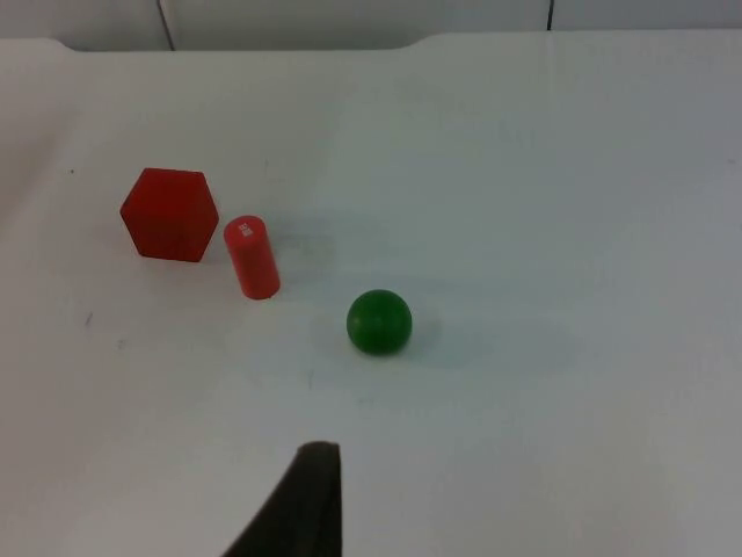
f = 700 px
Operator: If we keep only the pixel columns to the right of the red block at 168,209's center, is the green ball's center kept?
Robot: Yes
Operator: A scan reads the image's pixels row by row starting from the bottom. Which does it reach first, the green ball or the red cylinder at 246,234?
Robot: The green ball
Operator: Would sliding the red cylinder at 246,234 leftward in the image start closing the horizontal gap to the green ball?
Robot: No
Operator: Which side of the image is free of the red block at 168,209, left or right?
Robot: Right
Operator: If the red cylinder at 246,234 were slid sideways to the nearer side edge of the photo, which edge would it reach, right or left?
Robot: Left
